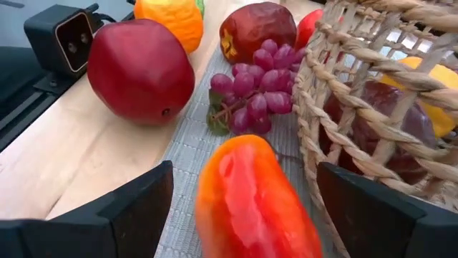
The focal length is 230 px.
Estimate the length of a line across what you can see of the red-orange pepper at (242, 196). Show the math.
Actual span ≈ 5.4 cm
Edges: (197, 196), (298, 196)
Span in pixels = 298 − 197 = 101 px
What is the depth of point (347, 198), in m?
0.09
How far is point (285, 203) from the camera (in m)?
0.11
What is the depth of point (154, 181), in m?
0.08
